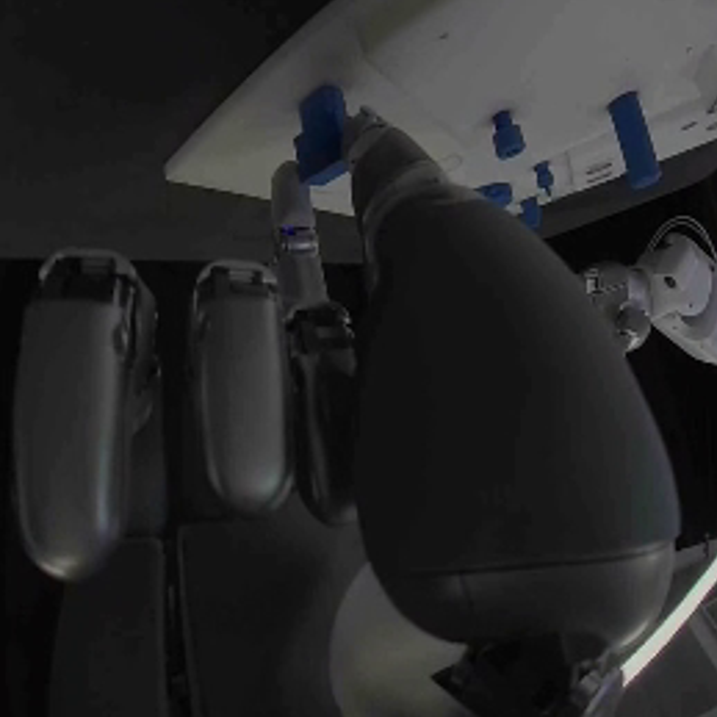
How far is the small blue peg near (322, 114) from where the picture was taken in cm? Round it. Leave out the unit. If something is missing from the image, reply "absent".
12
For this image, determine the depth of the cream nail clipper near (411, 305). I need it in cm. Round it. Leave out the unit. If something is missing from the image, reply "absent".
absent
